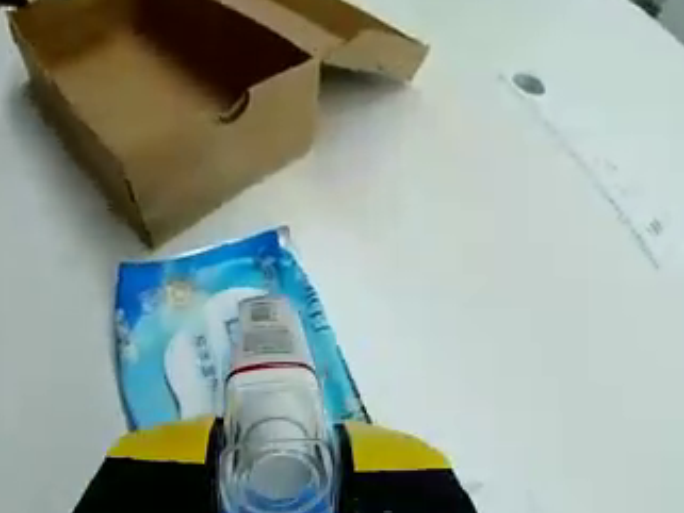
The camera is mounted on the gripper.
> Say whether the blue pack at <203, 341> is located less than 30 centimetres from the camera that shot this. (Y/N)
Y
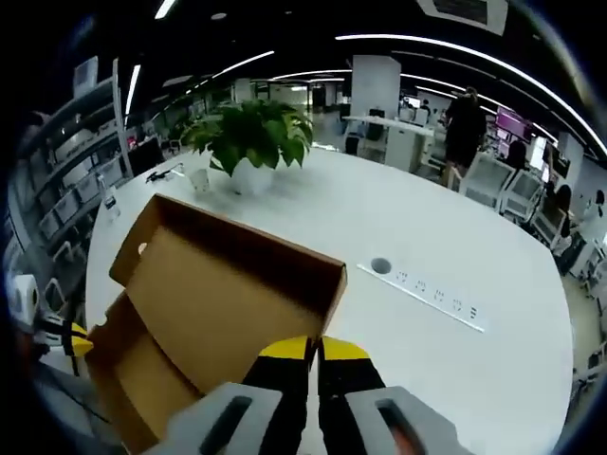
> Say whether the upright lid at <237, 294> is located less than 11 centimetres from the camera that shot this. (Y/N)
N
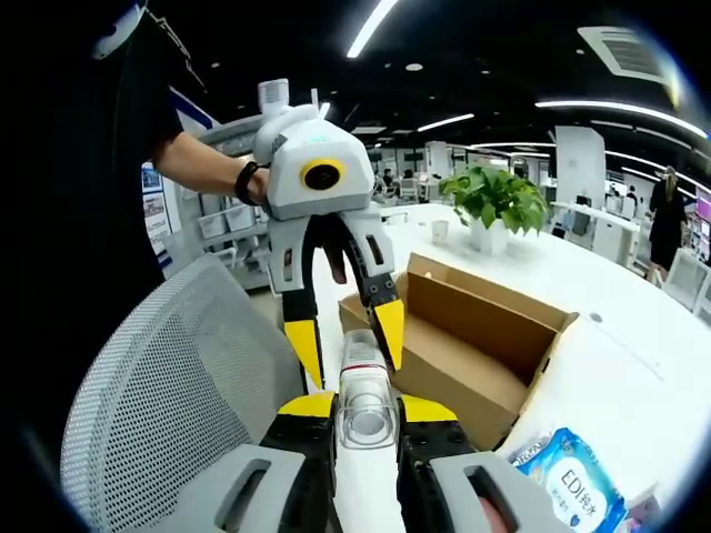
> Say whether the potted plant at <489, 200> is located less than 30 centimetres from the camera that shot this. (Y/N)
N
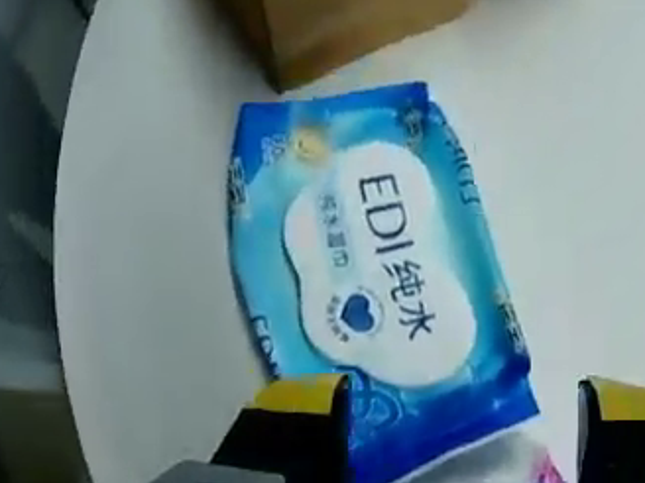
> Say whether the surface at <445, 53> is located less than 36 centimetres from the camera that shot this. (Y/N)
Y
